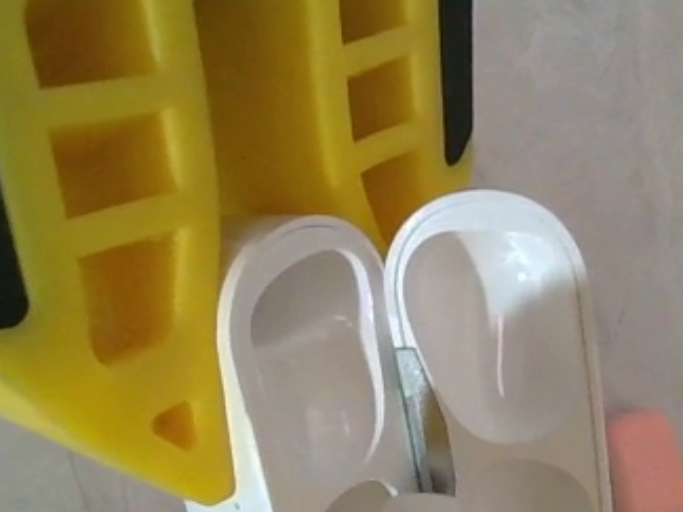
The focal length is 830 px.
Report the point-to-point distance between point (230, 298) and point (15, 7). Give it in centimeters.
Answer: 3 cm.
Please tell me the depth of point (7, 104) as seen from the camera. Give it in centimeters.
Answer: 6 cm.
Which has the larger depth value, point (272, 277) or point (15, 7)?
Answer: Point (272, 277).
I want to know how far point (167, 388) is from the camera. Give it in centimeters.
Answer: 8 cm.
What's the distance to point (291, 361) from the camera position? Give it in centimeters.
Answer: 9 cm.
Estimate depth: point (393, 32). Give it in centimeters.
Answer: 9 cm.
